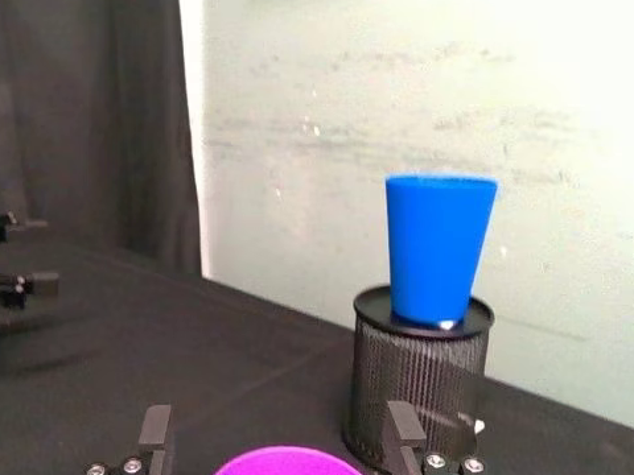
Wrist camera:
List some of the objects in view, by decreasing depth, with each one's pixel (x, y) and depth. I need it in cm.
1. black mesh pen holder: [439, 371]; 29.5 cm
2. blue cup: [437, 226]; 28.6 cm

